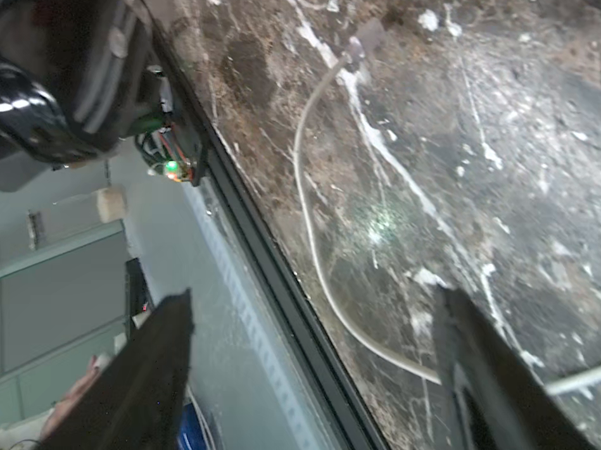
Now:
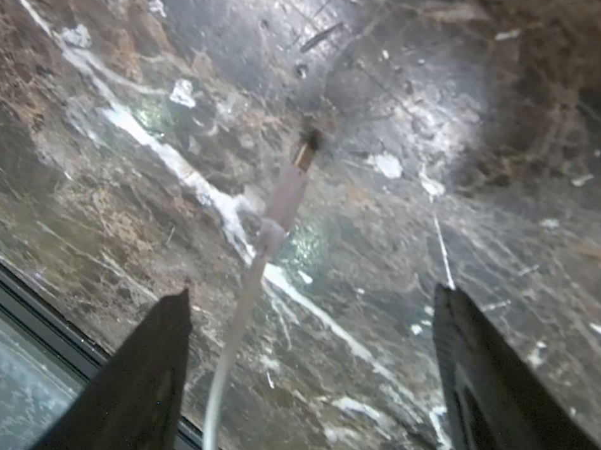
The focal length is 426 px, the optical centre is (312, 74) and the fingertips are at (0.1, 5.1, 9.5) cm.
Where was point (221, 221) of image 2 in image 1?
[347, 96]
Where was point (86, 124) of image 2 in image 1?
[290, 41]
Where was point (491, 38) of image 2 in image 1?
out of view
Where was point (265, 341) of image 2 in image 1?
[371, 211]
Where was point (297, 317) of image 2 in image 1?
[389, 178]
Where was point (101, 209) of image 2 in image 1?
[291, 107]
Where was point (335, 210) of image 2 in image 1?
[405, 67]
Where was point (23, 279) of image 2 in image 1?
[247, 184]
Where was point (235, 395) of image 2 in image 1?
[353, 285]
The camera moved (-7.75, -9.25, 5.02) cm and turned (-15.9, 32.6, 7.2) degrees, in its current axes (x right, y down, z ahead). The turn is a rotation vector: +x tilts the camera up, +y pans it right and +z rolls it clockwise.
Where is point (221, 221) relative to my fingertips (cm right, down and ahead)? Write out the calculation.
Match in image 1: (347, 96)
Lens distortion: small
With the camera's turn undone = (347, 96) rotated by (15.9, -32.6, -7.2) degrees = (77, -20)
Shift in y = -20 - 221 = -241 px
Pixels from centre = -20 - 74 = -94 px
Depth = (focal length * move down - pixels from centre * move ahead) / shift = (426 * (-9.25) - (-94) * 5.02) / (-241) = (-3940.5 - (-471.88)) / (-241) = -3468.62 / (-241) = 14.4 cm
Right of the camera: about -3.1 cm
Down from the camera: about 4.6 cm
Offset = (right, down, depth) - fingertips = (-3.1, 4.6, 14.4) - (0.1, 5.1, 9.5) = (-3.2, -0.5, 4.9) cm
Would closing now pinch that exact spot? no
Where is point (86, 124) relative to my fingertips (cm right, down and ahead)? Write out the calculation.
Match in image 1: (290, 41)
Lens distortion: small
With the camera's turn undone = (290, 41) rotated by (15.9, -32.6, -7.2) degrees = (-22, -88)
Shift in y = -88 - 124 = -212 px
Pixels from centre = -88 - 74 = -162 px
Depth = (focal length * move down - pixels from centre * move ahead) / shift = (426 * (-9.25) - (-162) * 5.02) / (-212) = (-3940.5 - (-813.24)) / (-212) = -3127.26 / (-212) = 14.8 cm
Right of the camera = (x - centre x) * depth / focal length = (86 - 312) * 14.8 / 426 = -7.9 cm
Down from the camera = (y - centre y) * depth / focal length = (124 - 74) * 14.8 / 426 = 1.7 cm
Offset = (right, down, depth) - fingertips = (-7.9, 1.7, 14.8) - (0.1, 5.1, 9.5) = (-8.0, -3.4, 5.3) cm
Would closing now pinch that exact spot? no
